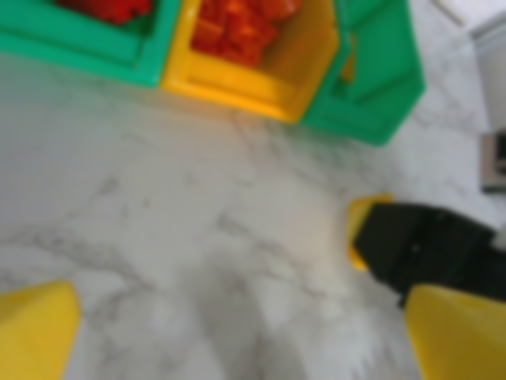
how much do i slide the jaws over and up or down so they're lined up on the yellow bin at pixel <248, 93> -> right: 0.1 inches, up: 0.9 inches
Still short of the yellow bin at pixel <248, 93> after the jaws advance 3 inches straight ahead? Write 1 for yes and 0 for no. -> 1
